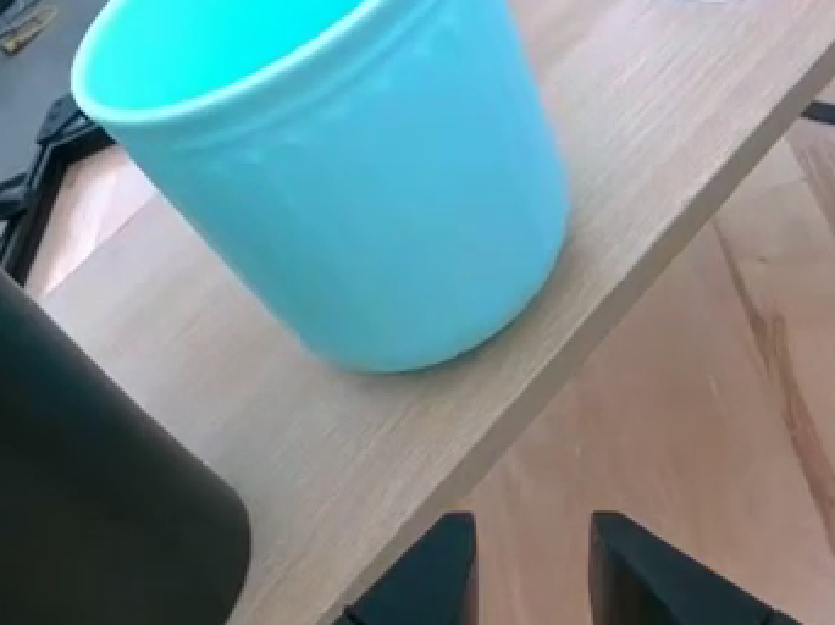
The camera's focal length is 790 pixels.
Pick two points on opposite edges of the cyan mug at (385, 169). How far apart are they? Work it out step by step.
Real span ≈ 9.0 cm
Opposite edges: (145, 169), (562, 169)
Span in the image = 562 - 145 = 417 px
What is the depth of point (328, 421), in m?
0.207
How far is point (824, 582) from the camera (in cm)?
28.0
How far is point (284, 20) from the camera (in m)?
0.185
